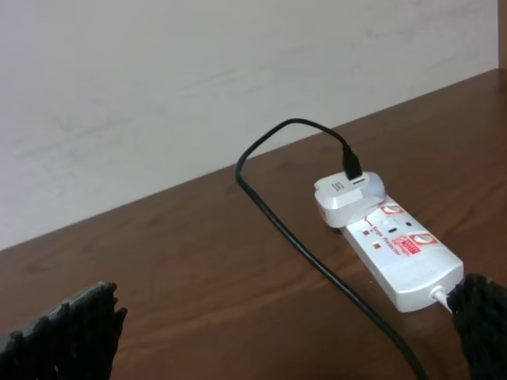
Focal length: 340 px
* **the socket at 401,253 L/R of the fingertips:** Right
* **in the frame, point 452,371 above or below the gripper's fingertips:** Below
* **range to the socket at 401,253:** 11.6 inches
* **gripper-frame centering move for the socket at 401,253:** Right by 4.2 inches, then down by 4.0 inches
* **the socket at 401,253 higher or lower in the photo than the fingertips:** Higher
